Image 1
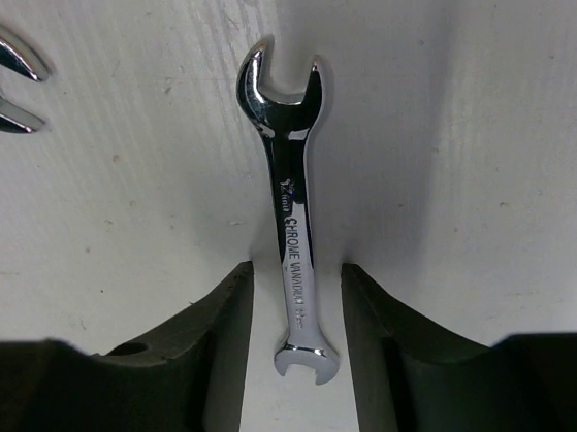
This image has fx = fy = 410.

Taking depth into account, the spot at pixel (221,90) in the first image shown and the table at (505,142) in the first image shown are 80 mm apart.
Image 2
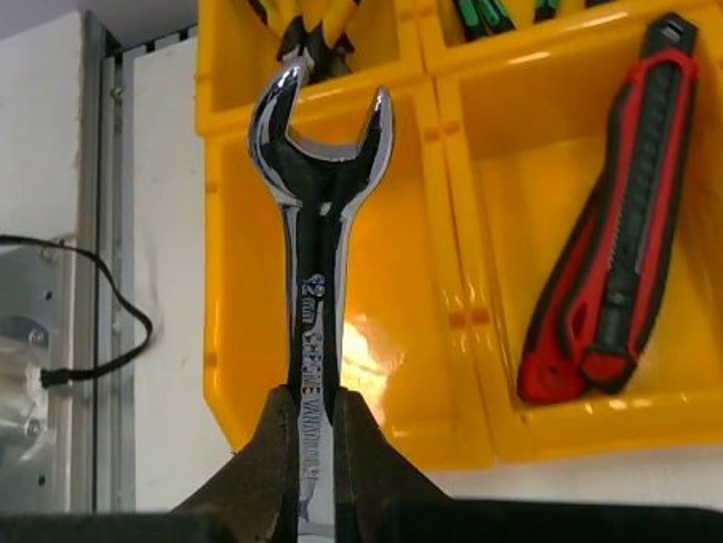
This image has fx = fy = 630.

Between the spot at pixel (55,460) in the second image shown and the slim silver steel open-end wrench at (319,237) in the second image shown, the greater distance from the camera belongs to the spot at pixel (55,460) in the second image shown.
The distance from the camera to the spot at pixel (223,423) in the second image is 282 mm.
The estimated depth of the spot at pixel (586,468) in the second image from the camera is 297 mm.
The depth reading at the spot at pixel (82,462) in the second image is 362 mm.
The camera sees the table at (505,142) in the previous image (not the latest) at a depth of 109 mm.
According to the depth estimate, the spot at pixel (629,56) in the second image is 287 mm from the camera.
